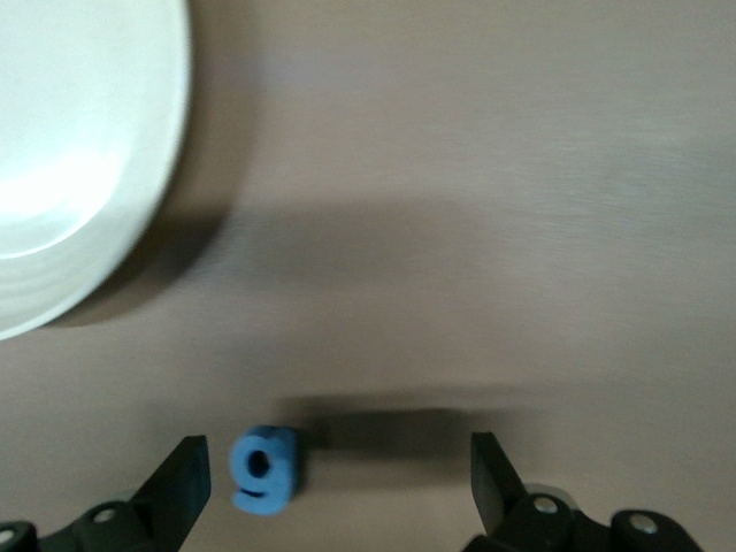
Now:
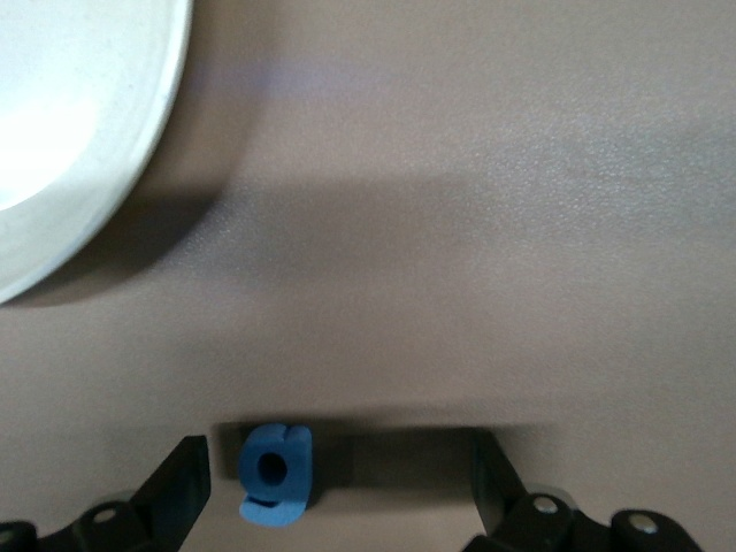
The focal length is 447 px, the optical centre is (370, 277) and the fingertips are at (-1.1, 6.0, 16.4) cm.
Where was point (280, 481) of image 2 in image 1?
[266, 475]
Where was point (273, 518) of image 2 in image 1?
[261, 507]
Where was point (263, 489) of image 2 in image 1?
[252, 481]
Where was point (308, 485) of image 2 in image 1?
[291, 479]
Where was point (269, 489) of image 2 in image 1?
[257, 482]
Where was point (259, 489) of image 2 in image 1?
[249, 481]
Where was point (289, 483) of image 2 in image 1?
[273, 477]
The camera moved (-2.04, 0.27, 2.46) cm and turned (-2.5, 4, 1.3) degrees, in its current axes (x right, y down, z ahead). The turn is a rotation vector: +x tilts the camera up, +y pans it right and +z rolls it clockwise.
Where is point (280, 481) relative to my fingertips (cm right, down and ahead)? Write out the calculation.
In image 1: (266, 475)
Lens distortion: small
Without the rotation = (266, 475) rotated by (2.5, -4, -1.3) degrees = (239, 458)
Parallax in x = 239 − 280 = -41 px
Pixels from centre = 239 − 370 = -131 px
Depth = (focal length × move right − pixels from centre × move ahead) ÷ parallax = (447 × (-2.04) − (-131) × 2.46) ÷ (-41) = (-911.88 − (-322.26)) ÷ (-41) = -589.62 ÷ (-41) = 14.4 cm
Right of the camera = (x − centre x) × depth ÷ focal length = (280 − 370) × 14.4 ÷ 447 = -2.9 cm
Down from the camera = (y − centre y) × depth ÷ focal length = (481 − 277) × 14.4 ÷ 447 = 6.6 cm
Offset = (right, down, depth) − fingertips = (-2.9, 6.6, 14.4) − (-1.1, 6.0, 16.4) = (-1.8, 0.6, -2.0) cm
Between the fingers? yes
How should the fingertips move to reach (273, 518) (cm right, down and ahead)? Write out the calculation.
In image 1: (261, 507)
Lens distortion: small
Without the rotation = (261, 507) rotated by (2.5, -4, -1.3) degrees = (235, 490)
Parallax in x = 235 − 273 = -38 px
Pixels from centre = 235 − 370 = -135 px
Depth = (focal length × move right − pixels from centre × move ahead) ÷ parallax = (447 × (-2.04) − (-135) × 2.46) ÷ (-38) = (-911.88 − (-332.1)) ÷ (-38) = -579.78 ÷ (-38) = 15.3 cm
Right of the camera = (x − centre x) × depth ÷ focal length = (273 − 370) × 15.3 ÷ 447 = -3.3 cm
Down from the camera = (y − centre y) × depth ÷ focal length = (518 − 277) × 15.3 ÷ 447 = 8.2 cm
Offset = (right, down, depth) − fingertips = (-3.3, 8.2, 15.3) − (-1.1, 6.0, 16.4) = (-2.2, 2.2, -1.1) cm
Between the fingers? no
